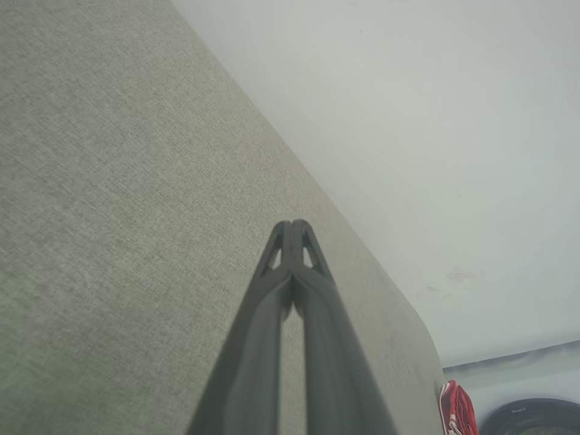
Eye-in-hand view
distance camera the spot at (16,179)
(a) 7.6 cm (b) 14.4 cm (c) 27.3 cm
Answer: b
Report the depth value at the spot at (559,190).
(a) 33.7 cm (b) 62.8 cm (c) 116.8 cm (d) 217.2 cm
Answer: b
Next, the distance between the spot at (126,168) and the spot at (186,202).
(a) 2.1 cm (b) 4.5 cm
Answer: b
